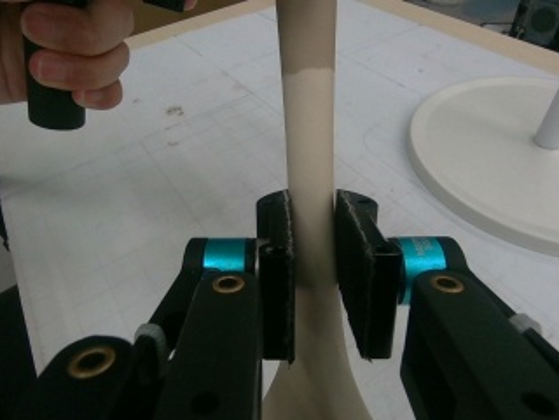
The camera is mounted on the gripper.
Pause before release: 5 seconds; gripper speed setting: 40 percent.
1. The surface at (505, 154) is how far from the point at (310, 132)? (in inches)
It comes to 10.3 inches.
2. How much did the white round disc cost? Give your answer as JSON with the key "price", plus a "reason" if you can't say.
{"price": null, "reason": "A photo of the disc doesn't show what it cost."}
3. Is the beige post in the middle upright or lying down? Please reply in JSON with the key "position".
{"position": "upright"}
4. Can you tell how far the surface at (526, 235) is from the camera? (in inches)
Somewhere near 9.5 inches.
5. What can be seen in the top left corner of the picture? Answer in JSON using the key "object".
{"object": "a person's hand holding a black cylindrical object"}
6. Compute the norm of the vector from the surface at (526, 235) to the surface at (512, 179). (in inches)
Looks like 2.0 inches.
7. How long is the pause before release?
The pause before release is 5 seconds.
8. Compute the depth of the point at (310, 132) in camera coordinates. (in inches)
3.5 inches from the camera.
